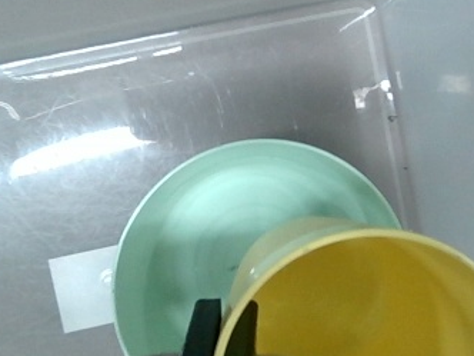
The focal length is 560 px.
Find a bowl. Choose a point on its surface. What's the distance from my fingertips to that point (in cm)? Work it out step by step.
Where the fingertips would meet: pixel (223, 354), depth ≈ 16.4 cm
Bowl: pixel (212, 225), depth ≈ 23.4 cm
Forward = object depth - fingertip depth = 23.4 - 16.4 = 7.0 cm
Right of the fingertips ≈ -0.9 cm
Down from the fingertips ≈ -2.8 cm
Straight-line distance = √(forward² + right² + down²) = √(7.0² + (-0.9)² + (-2.8)²) = 7.6 cm
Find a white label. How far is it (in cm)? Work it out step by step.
Location: (83, 289)
Edge pixels: (81, 252), (97, 326)
Size in pixels = √((97 - 81)² + (326 - 252)²) = 76 px
Actual size ≈ 3.6 cm
Distance from the camera = focal length · actual size / size in pixels = 560 · 3.6 / 76 = 26.5 cm
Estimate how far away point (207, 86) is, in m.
0.26
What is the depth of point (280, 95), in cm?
26.6
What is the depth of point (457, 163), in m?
0.22
